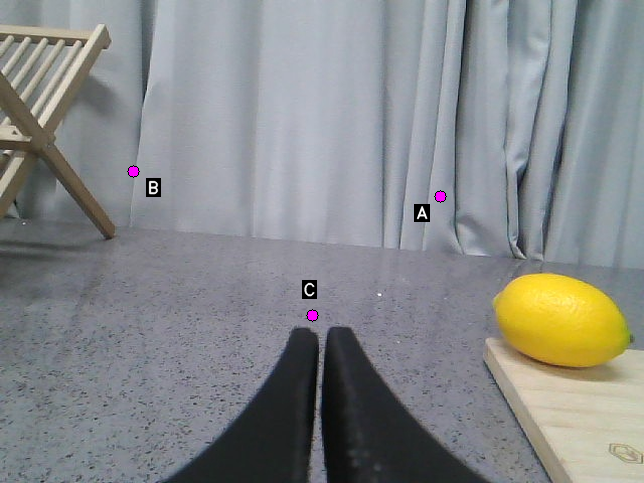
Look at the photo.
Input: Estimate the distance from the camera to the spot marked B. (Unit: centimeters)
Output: 72.1 cm
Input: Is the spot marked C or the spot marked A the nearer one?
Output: the spot marked C
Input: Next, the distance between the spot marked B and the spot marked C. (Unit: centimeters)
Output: 40.0 cm
